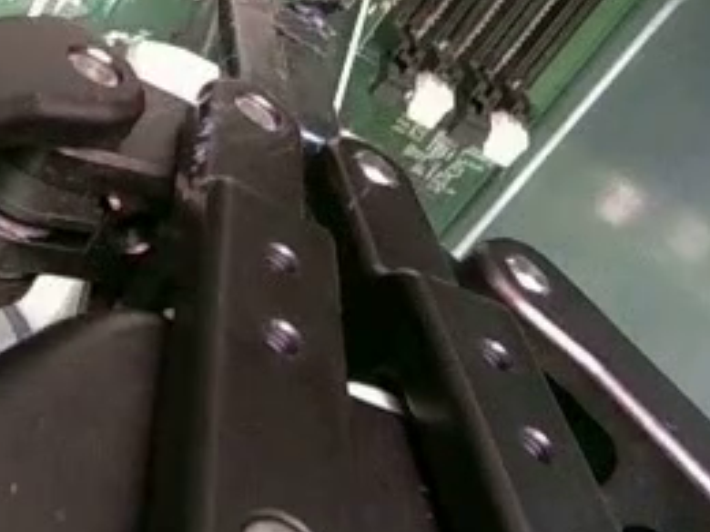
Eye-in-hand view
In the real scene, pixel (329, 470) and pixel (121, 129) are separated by 1.9in, point to point.
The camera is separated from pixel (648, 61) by 9.4in.
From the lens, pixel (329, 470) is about 3.0in away.
